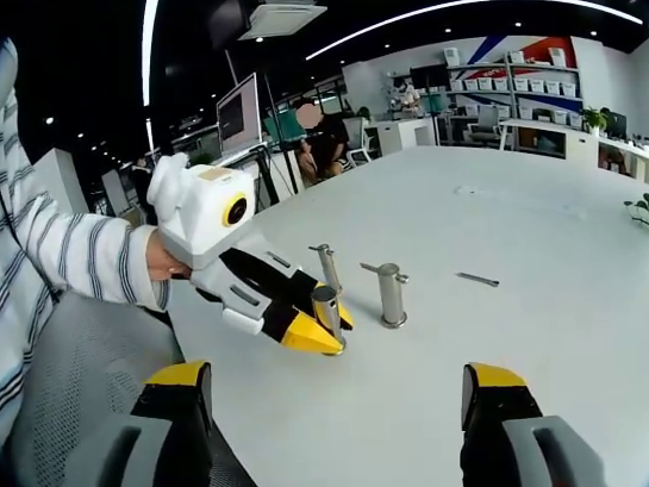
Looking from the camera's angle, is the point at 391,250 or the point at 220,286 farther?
the point at 391,250

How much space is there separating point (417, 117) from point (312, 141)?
2.534m

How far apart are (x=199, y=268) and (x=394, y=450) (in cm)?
19.7

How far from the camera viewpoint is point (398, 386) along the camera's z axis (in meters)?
0.175

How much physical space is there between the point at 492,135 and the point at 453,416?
194.52 inches

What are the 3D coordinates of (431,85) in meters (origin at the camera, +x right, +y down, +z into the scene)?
(1.649, -2.480, 3.113)

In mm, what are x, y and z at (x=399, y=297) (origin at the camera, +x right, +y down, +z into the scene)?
(68, 48, 218)

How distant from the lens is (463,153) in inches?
32.75

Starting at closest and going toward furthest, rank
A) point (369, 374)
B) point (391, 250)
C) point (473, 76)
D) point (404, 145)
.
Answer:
point (369, 374) → point (391, 250) → point (404, 145) → point (473, 76)

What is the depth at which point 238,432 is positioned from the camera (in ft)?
0.528

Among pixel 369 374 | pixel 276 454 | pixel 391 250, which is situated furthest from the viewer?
pixel 391 250

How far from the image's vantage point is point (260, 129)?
706 millimetres

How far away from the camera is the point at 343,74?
4.982m

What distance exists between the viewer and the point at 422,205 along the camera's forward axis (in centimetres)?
47.4

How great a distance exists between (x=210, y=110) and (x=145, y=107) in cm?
135.3

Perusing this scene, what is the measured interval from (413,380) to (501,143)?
3.229 meters

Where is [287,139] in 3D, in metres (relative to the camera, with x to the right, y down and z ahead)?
(-0.297, -0.842, 1.919)

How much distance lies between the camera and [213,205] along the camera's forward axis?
0.161 m

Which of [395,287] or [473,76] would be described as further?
[473,76]

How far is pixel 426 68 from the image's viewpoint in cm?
299.0

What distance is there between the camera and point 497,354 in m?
0.167

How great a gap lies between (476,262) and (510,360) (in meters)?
0.151

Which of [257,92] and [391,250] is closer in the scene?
[391,250]
